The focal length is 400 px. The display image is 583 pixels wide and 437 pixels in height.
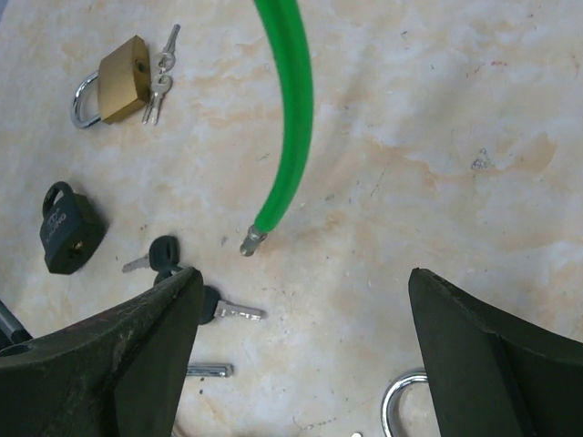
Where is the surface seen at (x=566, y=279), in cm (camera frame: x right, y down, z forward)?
(12.4, 2.8, 16.8)

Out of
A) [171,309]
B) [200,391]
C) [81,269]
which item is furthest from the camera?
[81,269]

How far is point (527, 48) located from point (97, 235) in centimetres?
33.8

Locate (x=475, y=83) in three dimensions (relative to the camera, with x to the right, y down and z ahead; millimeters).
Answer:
(100, -73, 206)

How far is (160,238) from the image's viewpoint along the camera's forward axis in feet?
0.998

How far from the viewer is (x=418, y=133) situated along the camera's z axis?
0.218 metres

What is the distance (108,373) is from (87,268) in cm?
30.5

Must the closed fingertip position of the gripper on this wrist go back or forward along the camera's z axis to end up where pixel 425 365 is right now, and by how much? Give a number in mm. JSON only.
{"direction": "back", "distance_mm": 22}

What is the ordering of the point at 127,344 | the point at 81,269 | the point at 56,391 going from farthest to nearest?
the point at 81,269 > the point at 127,344 > the point at 56,391

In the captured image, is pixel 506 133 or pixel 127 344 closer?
pixel 127 344

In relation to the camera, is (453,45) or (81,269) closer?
(453,45)

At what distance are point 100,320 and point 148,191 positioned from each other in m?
0.249

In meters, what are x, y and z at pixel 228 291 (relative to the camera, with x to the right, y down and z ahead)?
(-0.042, 0.049, 0.268)

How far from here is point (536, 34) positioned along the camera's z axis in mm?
194

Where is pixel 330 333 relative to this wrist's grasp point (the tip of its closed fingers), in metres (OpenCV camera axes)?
(0.015, 0.044, 0.075)

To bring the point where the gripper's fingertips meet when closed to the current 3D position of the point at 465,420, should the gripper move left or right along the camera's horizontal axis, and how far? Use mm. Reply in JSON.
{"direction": "right", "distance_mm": 37}

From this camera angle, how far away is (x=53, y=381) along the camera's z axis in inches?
2.56

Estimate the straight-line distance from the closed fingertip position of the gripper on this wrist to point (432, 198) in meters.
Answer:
0.096

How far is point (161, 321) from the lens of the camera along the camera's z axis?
0.109 metres

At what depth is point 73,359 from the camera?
71mm

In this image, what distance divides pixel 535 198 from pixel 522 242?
0.074 ft

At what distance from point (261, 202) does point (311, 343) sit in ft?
0.318

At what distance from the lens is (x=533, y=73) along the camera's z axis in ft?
0.627

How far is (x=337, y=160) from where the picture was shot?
24.2 centimetres

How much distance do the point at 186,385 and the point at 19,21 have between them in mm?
519

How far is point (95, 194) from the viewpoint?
36.8 centimetres

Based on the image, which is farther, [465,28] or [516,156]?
[465,28]
